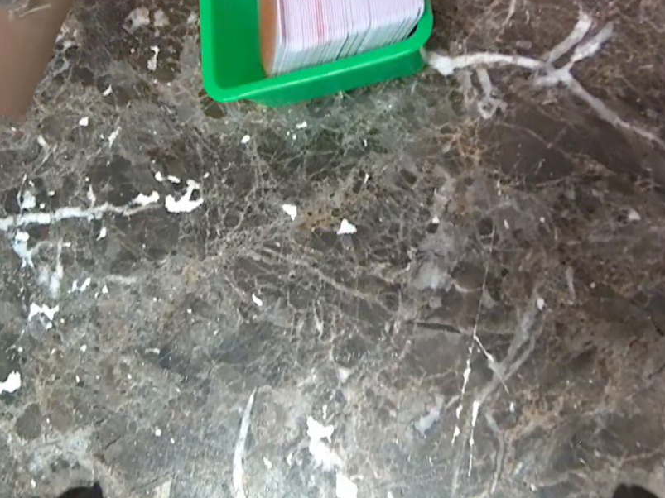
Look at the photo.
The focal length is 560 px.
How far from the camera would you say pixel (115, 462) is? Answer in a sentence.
The camera is 27.1 cm from pixel (115, 462).
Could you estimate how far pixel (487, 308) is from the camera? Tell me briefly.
Approximately 21.8 cm.
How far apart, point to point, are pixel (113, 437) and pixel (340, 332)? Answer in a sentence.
I'd say 12.1 cm.
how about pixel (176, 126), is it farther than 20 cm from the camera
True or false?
true
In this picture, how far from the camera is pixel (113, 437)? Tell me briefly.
Maybe 27.3 cm.
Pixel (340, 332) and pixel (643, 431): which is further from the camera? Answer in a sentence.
I'd go with pixel (340, 332).
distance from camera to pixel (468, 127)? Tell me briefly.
Close to 22.7 cm.
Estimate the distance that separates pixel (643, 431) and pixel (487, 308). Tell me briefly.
6.5 cm or so.
